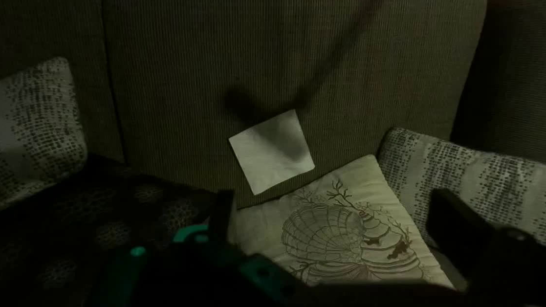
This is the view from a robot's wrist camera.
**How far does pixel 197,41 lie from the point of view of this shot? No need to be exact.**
0.73 m.

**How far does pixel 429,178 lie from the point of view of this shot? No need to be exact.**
0.85 m.

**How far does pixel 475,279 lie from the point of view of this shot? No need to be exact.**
0.09 m.

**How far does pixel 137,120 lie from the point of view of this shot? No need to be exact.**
0.76 m.

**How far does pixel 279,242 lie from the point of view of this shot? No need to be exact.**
0.78 m.

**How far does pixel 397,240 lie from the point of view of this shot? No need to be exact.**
0.77 m.

